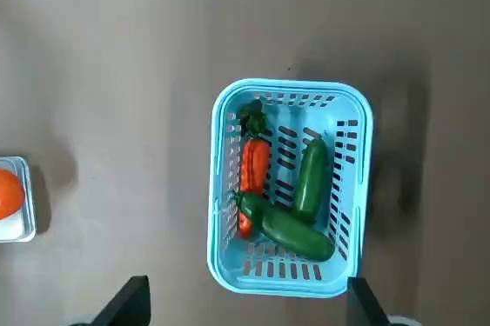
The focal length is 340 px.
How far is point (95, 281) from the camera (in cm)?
60.4
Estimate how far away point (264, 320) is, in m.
0.606
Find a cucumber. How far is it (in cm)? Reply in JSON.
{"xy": [284, 229], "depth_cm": 50.9}
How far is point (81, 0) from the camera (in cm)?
55.2
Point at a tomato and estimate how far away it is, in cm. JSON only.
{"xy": [5, 187], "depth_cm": 50.3}
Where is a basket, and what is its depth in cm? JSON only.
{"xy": [304, 110], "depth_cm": 56.3}
